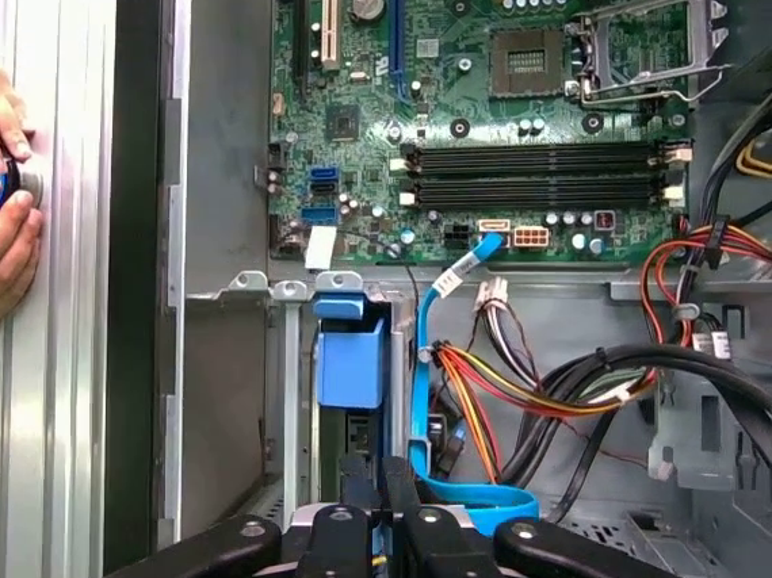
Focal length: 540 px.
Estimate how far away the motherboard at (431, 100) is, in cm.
31.4
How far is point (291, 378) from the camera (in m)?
0.197
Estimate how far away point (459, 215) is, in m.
0.319
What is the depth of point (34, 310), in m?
0.402
